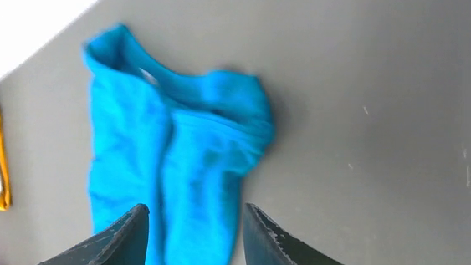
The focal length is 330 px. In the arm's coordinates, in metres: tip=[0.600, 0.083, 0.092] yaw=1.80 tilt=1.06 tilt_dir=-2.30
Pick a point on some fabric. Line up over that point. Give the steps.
Fabric: pixel (178, 140)
Going straight down, the gripper lands at: (276, 194)
Offset right in the picture ≈ -0.059 m
Offset up in the picture ≈ 0.031 m
Picture right, in the arm's axes = (cos(yaw), sin(yaw)) = (cos(1.80), sin(1.80)) = (-0.227, 0.974)
Picture up, in the arm's axes = (-sin(yaw), cos(yaw)) = (-0.974, -0.227)
Move = offset right × picture right + offset up × picture up = -0.059 × (-0.227, 0.974) + 0.031 × (-0.974, -0.227) = (-0.017, -0.065) m
New position = tip + move = (0.600, 0.083) + (-0.017, -0.065) = (0.583, 0.018) m
Length of the move = √((-0.017)² + (-0.065)²) = 0.067 m
Lined up before moving (within 0.02 m)? 0.067 ≥ 0.02, so no
